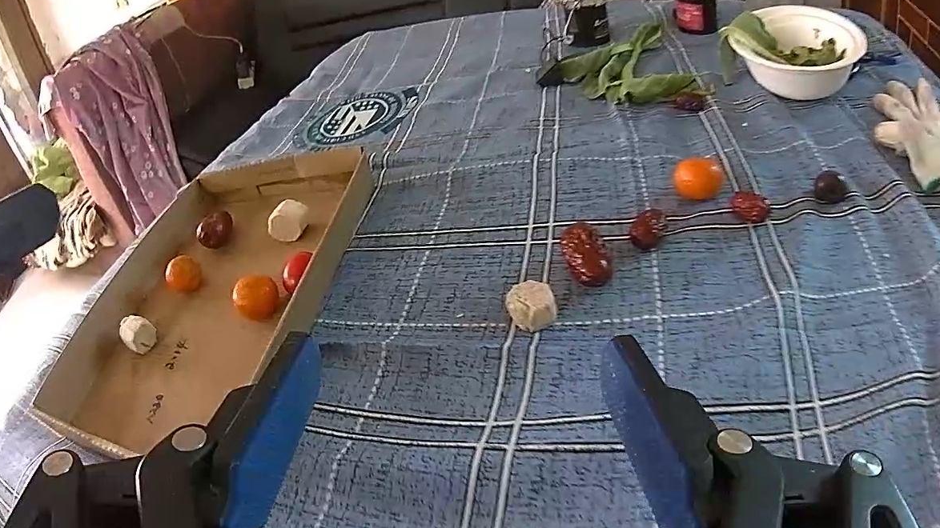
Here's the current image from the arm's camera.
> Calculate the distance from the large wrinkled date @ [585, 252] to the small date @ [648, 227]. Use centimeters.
4.9
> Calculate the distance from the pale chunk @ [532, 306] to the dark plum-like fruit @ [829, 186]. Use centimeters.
23.2
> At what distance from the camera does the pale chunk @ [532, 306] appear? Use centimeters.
26.6
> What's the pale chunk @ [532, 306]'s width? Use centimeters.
2.8
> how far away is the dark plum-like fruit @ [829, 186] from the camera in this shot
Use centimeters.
27.5
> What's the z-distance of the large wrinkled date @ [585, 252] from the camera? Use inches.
11.2
